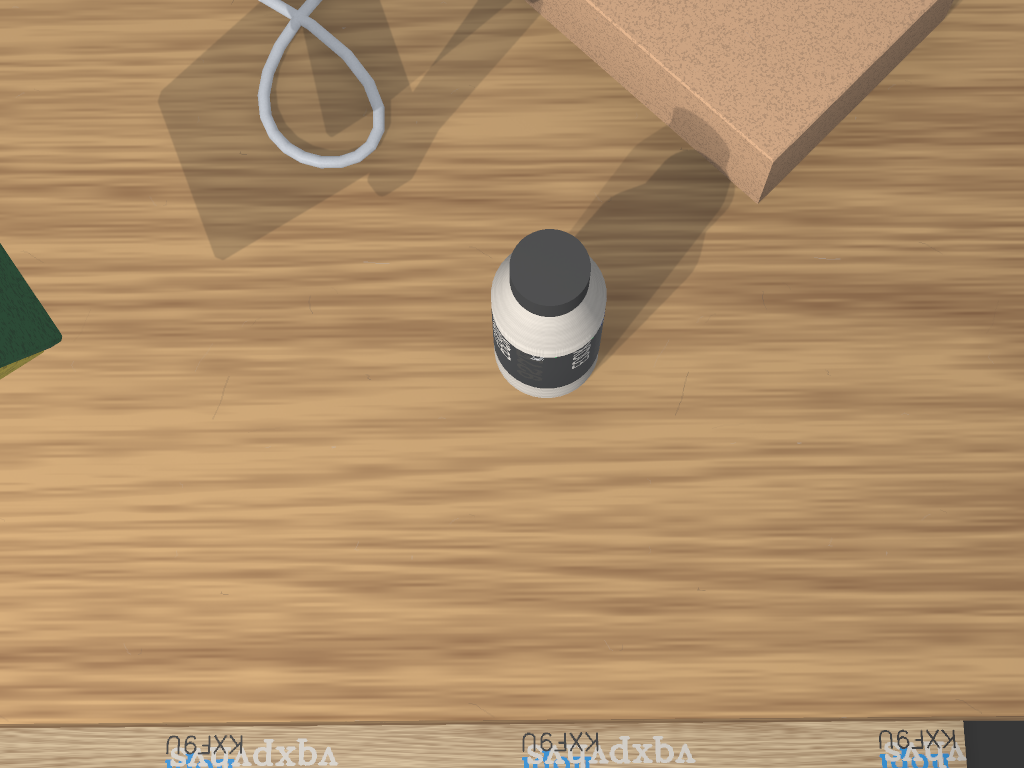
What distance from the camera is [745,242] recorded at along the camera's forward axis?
69.1cm

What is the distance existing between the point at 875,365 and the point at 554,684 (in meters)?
0.192

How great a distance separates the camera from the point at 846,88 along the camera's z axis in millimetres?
660

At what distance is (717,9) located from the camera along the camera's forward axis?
67.0 centimetres

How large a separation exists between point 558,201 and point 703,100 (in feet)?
0.261

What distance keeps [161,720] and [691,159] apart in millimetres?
328

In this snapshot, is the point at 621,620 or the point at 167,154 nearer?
the point at 621,620

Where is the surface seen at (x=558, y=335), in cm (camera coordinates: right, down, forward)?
(1.8, -1.8, 60.0)

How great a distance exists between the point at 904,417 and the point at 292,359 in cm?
26.0

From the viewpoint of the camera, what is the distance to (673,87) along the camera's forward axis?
67.0 centimetres

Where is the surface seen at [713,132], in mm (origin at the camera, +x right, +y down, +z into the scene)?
(85, -107, 674)

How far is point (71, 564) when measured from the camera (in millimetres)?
655

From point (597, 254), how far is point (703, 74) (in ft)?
0.292

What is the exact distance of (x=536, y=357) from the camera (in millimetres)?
616

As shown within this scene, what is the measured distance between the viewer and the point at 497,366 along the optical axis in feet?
2.219

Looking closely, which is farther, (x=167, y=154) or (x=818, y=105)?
(x=167, y=154)

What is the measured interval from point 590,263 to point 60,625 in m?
0.265

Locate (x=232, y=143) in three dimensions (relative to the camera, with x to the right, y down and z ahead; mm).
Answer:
(-124, -107, 705)

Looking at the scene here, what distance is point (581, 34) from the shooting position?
2.304ft

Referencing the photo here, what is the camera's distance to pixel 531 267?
58.2 centimetres
